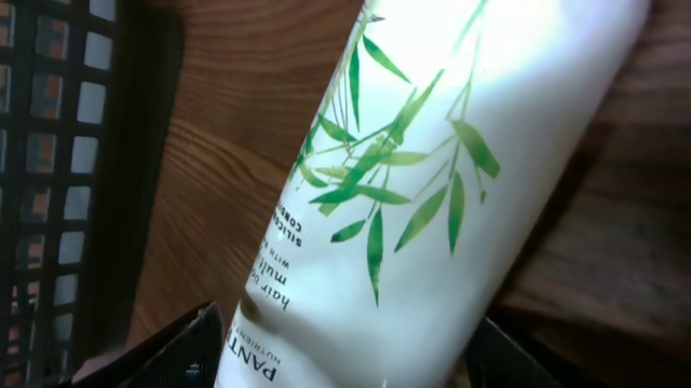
Prompt: depth of point (186,57)
Response: 25.3 cm

Prompt: Measure how much further back point (258,283) is relative to point (506,15).
Response: 2.6 cm

Prompt: Checking: how far is point (189,234) from my camera right now?
Response: 23.3 cm

Prompt: How far off is point (375,249) from whoever took this picture?
Response: 7.2 cm

